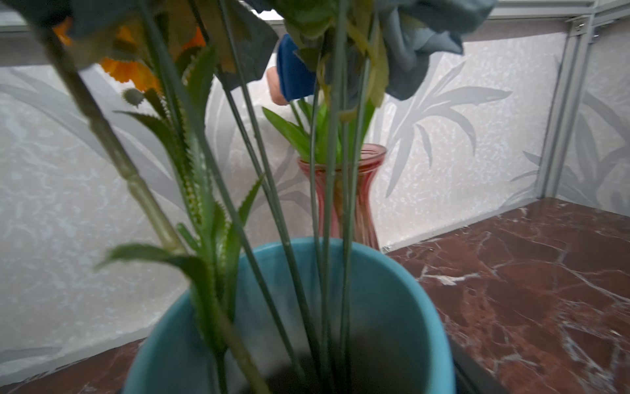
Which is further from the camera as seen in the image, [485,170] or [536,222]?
[485,170]

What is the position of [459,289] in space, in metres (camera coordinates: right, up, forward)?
(0.220, -0.131, 0.333)

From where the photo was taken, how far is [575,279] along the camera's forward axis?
323 mm

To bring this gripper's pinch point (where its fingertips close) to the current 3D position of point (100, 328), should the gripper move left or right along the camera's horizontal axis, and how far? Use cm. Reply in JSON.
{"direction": "left", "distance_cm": 33.5}

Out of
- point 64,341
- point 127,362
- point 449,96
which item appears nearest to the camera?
point 127,362

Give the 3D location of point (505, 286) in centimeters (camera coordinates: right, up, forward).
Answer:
(28.4, -12.5, 32.6)

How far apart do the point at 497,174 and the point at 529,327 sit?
39.1 centimetres

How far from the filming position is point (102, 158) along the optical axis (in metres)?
0.294

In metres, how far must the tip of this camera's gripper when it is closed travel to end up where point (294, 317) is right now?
0.027

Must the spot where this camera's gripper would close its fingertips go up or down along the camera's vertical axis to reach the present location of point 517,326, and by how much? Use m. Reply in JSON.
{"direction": "down", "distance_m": 0.099}

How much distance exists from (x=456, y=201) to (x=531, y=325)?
0.296 meters

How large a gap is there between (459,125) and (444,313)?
36.2 cm

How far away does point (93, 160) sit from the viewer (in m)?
0.291

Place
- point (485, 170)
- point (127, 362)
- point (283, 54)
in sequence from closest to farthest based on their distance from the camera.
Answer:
point (283, 54), point (127, 362), point (485, 170)

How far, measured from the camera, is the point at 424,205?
1.625ft

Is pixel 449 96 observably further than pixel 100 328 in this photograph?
Yes

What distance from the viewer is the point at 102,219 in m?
0.311

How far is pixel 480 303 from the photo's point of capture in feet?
1.002

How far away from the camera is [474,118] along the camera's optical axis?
478mm

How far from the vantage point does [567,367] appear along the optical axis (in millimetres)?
227

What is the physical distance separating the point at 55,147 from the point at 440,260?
0.586 m

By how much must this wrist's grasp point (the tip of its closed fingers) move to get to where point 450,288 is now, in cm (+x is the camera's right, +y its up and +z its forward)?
(20.9, -8.1, 24.3)

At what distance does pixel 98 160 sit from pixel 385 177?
18.04 inches

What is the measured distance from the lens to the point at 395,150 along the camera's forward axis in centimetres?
43.8

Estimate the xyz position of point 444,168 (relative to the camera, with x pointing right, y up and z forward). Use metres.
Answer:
(0.288, 0.056, 0.487)

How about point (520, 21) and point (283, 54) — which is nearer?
point (283, 54)

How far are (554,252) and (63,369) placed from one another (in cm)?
76.5
